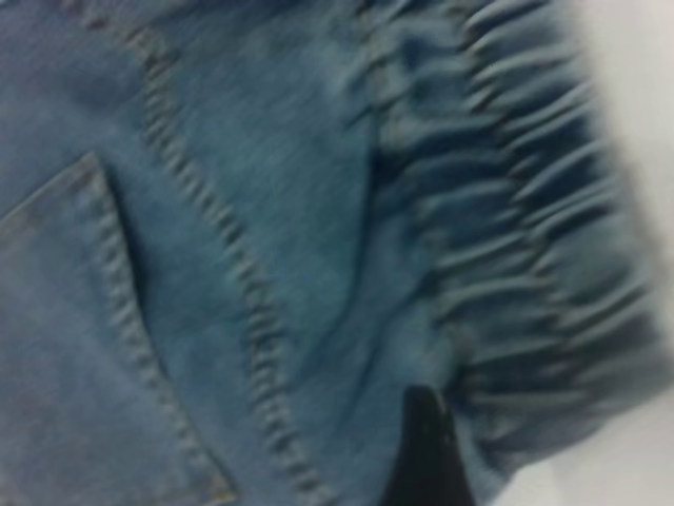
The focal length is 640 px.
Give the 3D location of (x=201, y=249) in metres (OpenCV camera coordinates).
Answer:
(-0.039, -0.003, 0.191)

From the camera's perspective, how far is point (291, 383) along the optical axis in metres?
0.180

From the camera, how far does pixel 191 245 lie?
193 millimetres

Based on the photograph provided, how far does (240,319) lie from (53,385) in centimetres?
9.3

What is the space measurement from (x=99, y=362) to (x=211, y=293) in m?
0.057

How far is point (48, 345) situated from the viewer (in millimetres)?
233

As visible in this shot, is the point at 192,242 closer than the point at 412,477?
No

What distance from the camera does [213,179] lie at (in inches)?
7.21

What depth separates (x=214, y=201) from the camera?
18.5 cm

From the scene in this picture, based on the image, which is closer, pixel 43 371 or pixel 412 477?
pixel 412 477

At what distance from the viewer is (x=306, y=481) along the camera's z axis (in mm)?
183

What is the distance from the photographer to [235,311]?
0.615 ft

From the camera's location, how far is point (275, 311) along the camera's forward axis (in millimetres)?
180

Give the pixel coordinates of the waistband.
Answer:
[526, 232]

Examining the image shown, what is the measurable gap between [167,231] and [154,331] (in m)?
0.034

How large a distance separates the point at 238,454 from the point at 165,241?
0.225 feet

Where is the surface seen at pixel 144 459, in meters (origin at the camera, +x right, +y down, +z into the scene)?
(-0.063, 0.067, 0.217)
